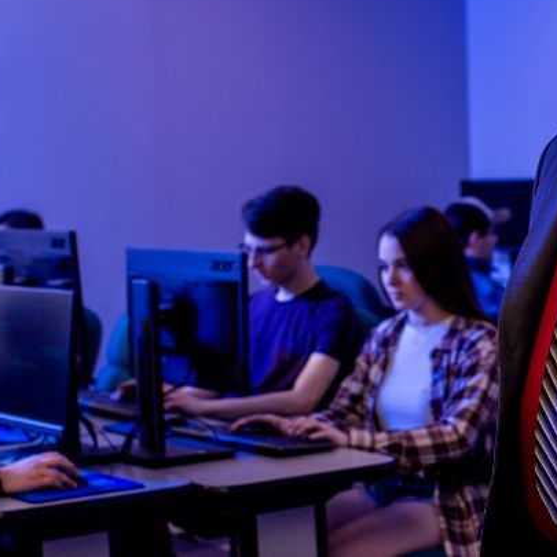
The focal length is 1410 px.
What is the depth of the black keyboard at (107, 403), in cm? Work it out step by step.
Edge pixels: (77, 398), (136, 414)
Real size ≈ 17.5 cm
Size in pixels = √((136 - 77)² + (414 - 398)²) = 61 px
Distance from the camera = focal length · real size / size in pixels = 1410 · 17.5 / 61 = 404.5 cm
